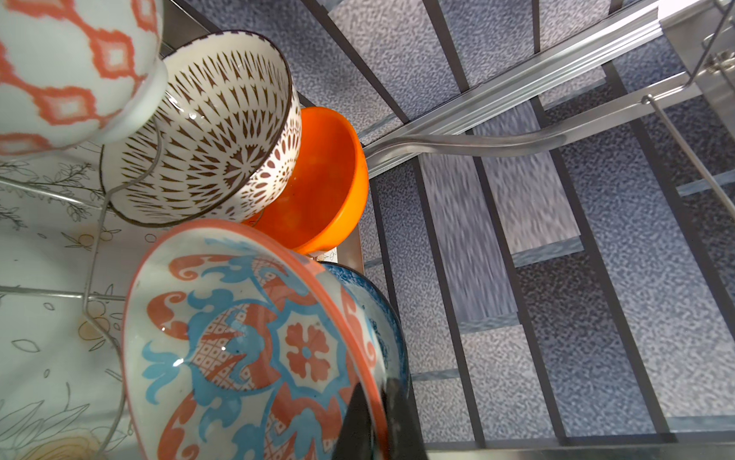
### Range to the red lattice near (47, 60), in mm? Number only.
82

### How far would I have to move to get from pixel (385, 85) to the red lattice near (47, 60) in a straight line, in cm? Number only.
34.4

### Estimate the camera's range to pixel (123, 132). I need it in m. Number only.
0.125

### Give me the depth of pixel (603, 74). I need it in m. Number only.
0.358

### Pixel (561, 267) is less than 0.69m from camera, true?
Yes

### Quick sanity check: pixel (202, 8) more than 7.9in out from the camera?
Yes

